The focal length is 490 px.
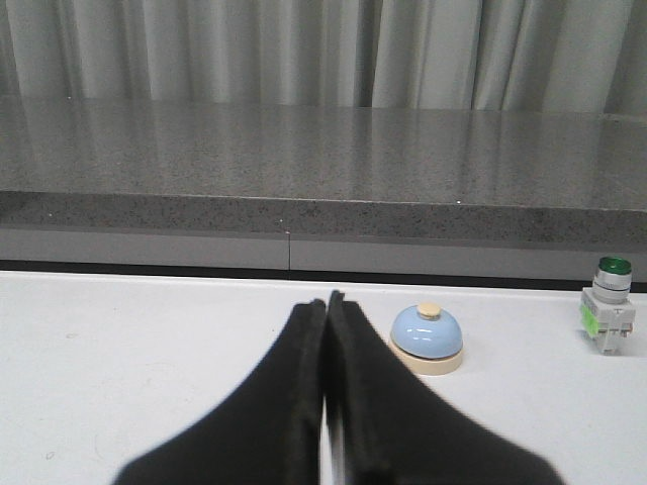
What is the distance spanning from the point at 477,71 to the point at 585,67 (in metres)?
0.230

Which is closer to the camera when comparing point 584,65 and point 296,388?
point 296,388

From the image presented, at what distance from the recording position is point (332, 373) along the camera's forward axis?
10.4cm

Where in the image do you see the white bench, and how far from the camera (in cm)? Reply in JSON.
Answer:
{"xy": [121, 353], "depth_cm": 42.9}

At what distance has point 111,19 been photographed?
107.5cm

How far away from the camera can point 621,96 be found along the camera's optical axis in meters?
1.098

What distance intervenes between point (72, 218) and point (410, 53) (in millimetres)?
770

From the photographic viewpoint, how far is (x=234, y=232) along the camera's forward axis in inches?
21.08

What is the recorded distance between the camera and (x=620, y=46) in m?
1.015

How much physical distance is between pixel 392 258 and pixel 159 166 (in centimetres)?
31.2

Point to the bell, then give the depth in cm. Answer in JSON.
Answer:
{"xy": [427, 338], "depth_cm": 40.7}

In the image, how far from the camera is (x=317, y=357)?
9.5 centimetres

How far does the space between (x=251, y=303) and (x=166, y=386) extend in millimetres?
133

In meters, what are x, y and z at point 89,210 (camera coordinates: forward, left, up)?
(0.532, 0.250, 0.010)

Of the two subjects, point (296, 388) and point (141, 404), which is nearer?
point (296, 388)

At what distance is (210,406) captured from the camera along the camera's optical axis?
370mm

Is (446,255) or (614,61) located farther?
(614,61)

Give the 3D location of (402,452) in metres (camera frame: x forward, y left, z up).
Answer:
(0.061, -0.010, -0.028)

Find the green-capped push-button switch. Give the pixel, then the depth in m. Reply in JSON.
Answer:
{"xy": [609, 318], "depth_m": 0.418}

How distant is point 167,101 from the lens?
1.094m
